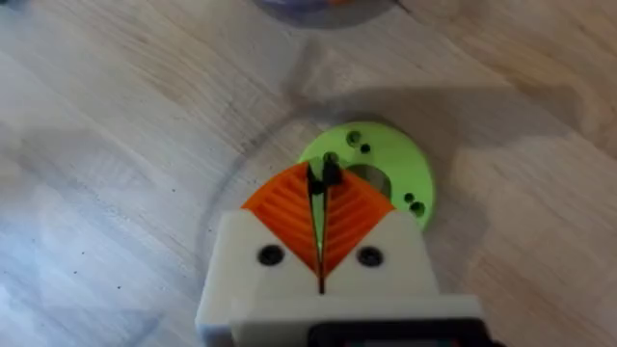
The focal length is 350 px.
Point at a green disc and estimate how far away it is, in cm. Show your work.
Position in the image: (371, 147)
Edge pixels: (323, 132), (434, 193)
Apparent size = √((434 - 323)² + (193 - 132)²) = 127 px
Real size ≈ 7.6 cm
Distance = focal length × real size / apparent size = 350 × 7.6 / 127 = 20.9 cm
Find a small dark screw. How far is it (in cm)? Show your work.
Position in the image: (271, 255)
Edge pixels: (257, 255), (283, 255)
Apparent size = 283 - 257 = 26 px
Real size ≈ 1.0 cm
Distance = focal length × real size / apparent size = 350 × 1.0 / 26 = 13.5 cm
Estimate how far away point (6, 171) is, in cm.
27.1
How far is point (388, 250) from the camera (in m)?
0.140
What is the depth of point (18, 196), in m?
0.272
